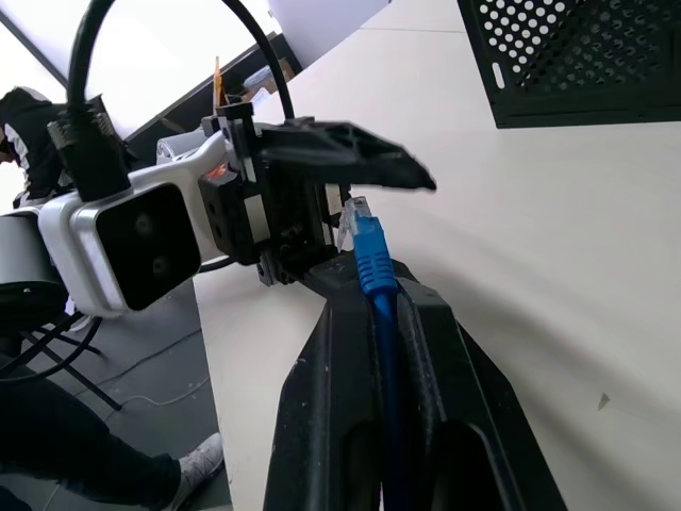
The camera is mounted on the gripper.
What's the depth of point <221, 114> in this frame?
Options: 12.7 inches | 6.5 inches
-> 6.5 inches
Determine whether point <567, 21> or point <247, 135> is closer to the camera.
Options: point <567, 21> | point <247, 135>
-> point <247, 135>
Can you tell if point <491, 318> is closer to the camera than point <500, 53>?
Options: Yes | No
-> Yes
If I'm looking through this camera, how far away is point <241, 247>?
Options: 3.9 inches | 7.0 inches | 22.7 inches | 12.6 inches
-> 7.0 inches
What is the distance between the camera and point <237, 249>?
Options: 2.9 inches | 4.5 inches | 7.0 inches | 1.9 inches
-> 7.0 inches
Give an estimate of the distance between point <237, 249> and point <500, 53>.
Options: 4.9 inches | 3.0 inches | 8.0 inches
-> 8.0 inches
